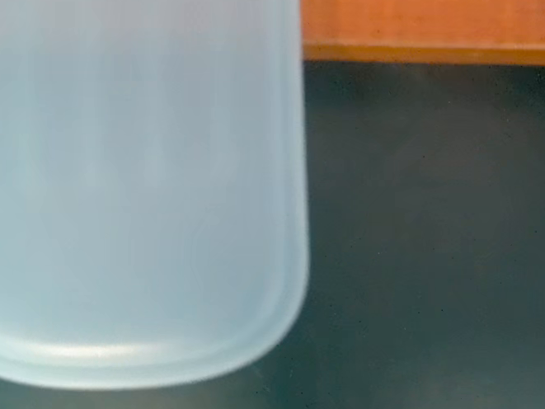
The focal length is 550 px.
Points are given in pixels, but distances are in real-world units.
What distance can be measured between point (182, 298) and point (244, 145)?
2.9 cm

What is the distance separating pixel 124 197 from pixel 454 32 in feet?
0.260

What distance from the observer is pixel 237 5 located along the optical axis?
111 millimetres

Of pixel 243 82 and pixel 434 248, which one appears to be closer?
pixel 243 82

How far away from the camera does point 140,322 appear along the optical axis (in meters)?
0.099

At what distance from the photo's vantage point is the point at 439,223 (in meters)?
0.146

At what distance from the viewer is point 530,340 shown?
14.1 centimetres

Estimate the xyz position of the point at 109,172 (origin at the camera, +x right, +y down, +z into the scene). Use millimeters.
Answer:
(-31, -5, 104)

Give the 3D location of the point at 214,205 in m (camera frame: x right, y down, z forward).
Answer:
(-0.011, 0.001, 0.104)

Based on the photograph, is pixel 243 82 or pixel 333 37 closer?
pixel 243 82

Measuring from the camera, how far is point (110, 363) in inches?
3.84

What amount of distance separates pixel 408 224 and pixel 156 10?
0.077 meters

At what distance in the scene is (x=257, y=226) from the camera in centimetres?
10.3

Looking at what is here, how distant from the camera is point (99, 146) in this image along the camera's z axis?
10.5cm

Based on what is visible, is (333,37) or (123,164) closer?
(123,164)

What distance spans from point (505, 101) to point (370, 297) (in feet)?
0.189

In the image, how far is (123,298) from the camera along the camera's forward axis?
100 mm

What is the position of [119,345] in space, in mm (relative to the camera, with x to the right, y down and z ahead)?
(-28, 24, 98)

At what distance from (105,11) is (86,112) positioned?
0.018 meters

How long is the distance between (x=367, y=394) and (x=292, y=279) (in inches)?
2.05

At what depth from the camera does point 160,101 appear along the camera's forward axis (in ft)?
0.352
